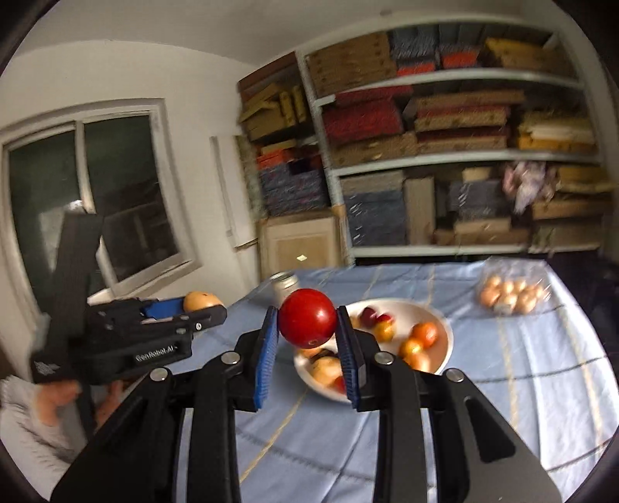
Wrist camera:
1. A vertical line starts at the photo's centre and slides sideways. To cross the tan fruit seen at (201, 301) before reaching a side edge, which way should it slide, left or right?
left
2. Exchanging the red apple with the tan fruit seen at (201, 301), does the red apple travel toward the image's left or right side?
left
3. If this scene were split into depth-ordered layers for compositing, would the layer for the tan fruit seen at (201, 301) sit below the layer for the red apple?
yes
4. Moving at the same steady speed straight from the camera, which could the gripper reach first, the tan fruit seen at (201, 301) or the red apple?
the red apple
